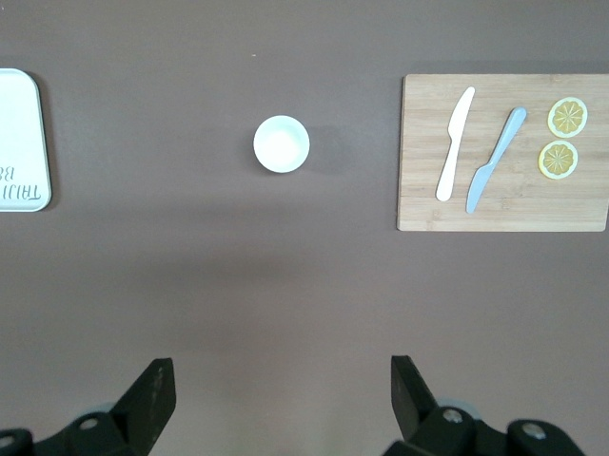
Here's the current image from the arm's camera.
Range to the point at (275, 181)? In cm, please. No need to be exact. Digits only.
59
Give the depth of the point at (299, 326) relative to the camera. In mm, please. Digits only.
629
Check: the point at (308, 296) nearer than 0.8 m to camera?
Yes.
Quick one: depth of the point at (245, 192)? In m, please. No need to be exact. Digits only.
0.59
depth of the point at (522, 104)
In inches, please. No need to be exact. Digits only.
22
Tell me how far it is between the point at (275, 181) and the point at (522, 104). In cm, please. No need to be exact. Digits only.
39
